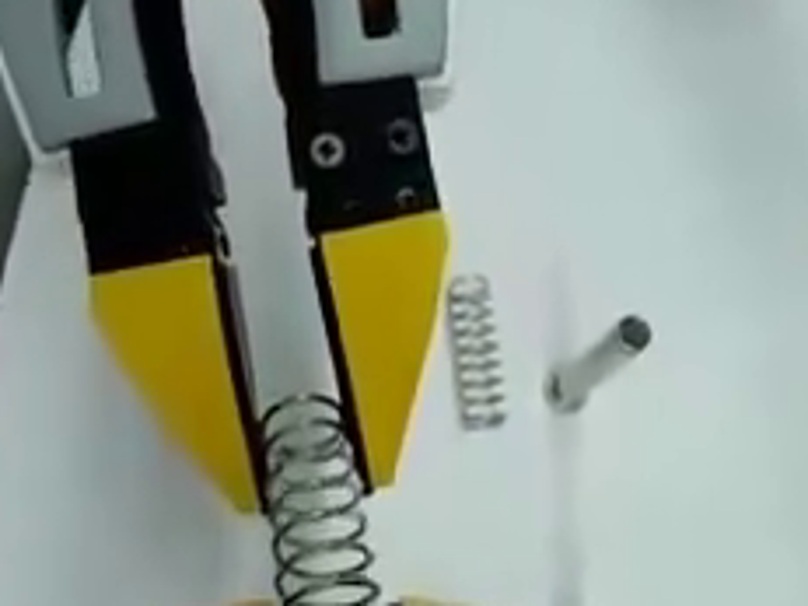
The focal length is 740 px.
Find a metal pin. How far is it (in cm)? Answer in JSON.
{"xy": [575, 383], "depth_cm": 22.9}
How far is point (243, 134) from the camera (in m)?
0.290
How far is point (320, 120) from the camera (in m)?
0.117
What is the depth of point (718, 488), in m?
0.238
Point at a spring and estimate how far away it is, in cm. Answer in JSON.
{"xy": [473, 334], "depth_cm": 25.7}
